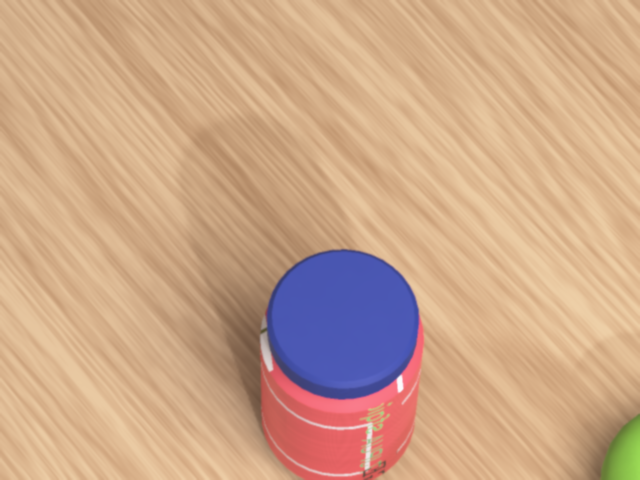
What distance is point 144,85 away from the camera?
122.3 centimetres

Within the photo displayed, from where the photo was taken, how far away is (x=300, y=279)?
1.07 m

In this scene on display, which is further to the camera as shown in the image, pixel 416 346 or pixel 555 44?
pixel 555 44

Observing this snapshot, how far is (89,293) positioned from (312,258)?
0.469 feet

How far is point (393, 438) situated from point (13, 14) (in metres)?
0.27

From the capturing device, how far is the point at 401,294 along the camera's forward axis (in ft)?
3.50

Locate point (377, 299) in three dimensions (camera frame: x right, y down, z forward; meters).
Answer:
(0.022, 0.022, 1.066)

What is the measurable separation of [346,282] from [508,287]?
5.27 inches

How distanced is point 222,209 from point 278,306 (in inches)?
5.57

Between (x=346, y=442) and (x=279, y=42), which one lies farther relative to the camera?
(x=279, y=42)

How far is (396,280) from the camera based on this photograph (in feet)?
3.51

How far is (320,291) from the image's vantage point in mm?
1067

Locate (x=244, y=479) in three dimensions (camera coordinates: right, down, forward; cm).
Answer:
(-3.1, 9.7, 114.4)

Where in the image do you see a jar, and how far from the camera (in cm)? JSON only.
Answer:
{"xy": [340, 366], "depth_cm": 105.3}

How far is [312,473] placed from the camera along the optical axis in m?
1.13

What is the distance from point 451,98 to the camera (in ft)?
4.01

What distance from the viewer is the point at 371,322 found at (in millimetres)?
1061
